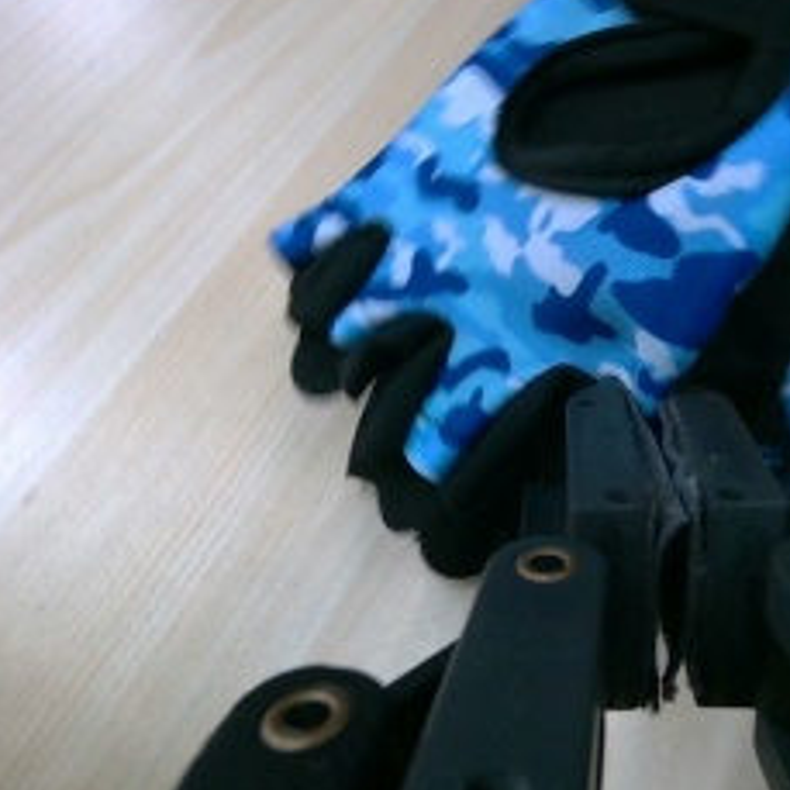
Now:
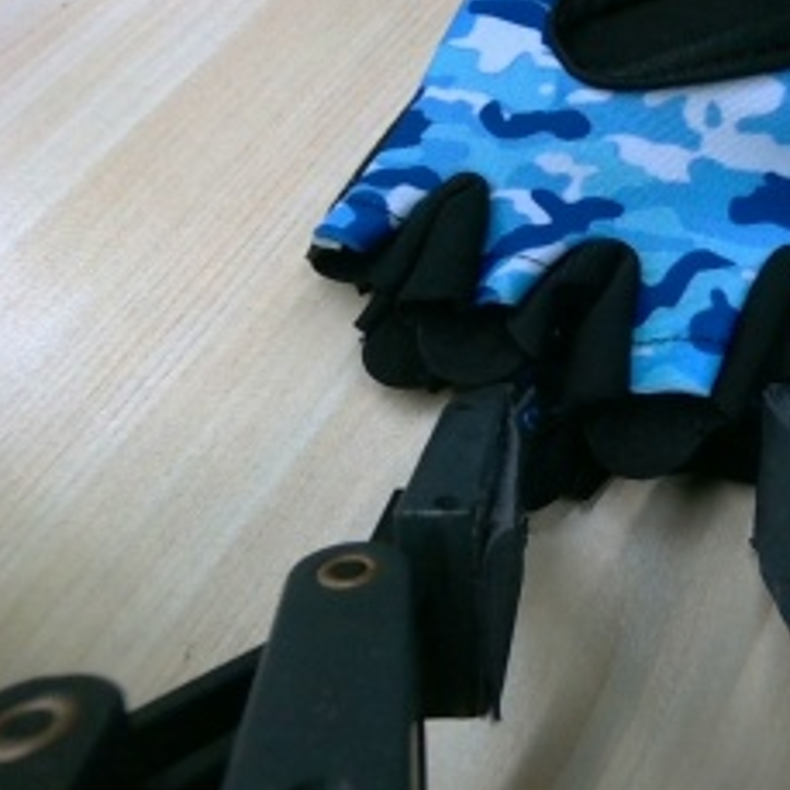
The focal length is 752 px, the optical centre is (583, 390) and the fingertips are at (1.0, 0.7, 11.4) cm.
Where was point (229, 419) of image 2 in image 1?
[250, 612]
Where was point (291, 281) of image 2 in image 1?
[294, 481]
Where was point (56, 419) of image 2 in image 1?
[98, 626]
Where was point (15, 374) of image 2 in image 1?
[59, 586]
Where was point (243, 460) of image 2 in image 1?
[263, 654]
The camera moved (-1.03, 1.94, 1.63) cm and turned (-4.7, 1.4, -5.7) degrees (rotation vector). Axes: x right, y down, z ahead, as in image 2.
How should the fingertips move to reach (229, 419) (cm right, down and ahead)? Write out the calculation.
Same point in image 1: (250, 612)
Lens distortion: small
With the camera's turn undone = (250, 612) rotated by (4.7, -1.4, 5.7) degrees = (217, 514)
Shift in y = 514 - 419 = 95 px
Pixels from centre = 514 - 390 = 124 px
Depth = (focal length * move down - pixels from centre * move ahead) / shift = (752 * 1.94 - 124 * 1.63) / 95 = (1458.88 - 202.12) / 95 = 1256.76 / 95 = 13.2 cm
Right of the camera = (x - centre x) * depth / focal length = (229 - 583) * 13.2 / 752 = -6.2 cm
Down from the camera = (y - centre y) * depth / focal length = (419 - 390) * 13.2 / 752 = 0.5 cm
Offset = (right, down, depth) - fingertips = (-6.2, 0.5, 13.2) - (1.0, 0.7, 11.4) = (-7.2, -0.2, 1.8) cm
Would the fingertips close on that exact spot? no
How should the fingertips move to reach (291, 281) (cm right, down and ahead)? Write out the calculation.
Same point in image 1: (294, 481)
Lens distortion: small
With the camera's turn undone = (294, 481) rotated by (4.7, -1.4, 5.7) degrees = (270, 389)
Shift in y = 389 - 281 = 108 px
Pixels from centre = 389 - 390 = -1 px
Depth = (focal length * move down - pixels from centre * move ahead) / shift = (752 * 1.94 - (-1) * 1.63) / 108 = (1458.88 - (-1.63)) / 108 = 1460.51 / 108 = 13.5 cm
Right of the camera = (x - centre x) * depth / focal length = (291 - 583) * 13.5 / 752 = -5.2 cm
Down from the camera = (y - centre y) * depth / focal length = (281 - 390) * 13.5 / 752 = -2.0 cm
Offset = (right, down, depth) - fingertips = (-5.2, -2.0, 13.5) - (1.0, 0.7, 11.4) = (-6.2, -2.7, 2.1) cm
Would the fingertips close on that exact spot? no
